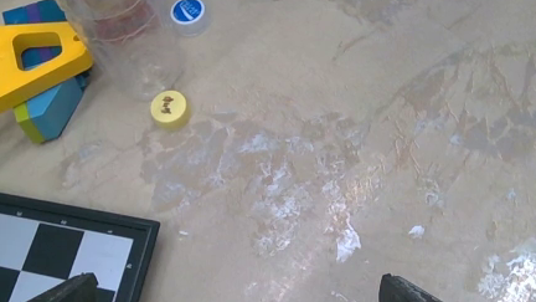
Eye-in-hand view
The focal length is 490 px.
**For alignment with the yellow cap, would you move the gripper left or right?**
left

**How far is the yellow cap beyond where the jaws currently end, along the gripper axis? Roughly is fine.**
approx. 0.22 m

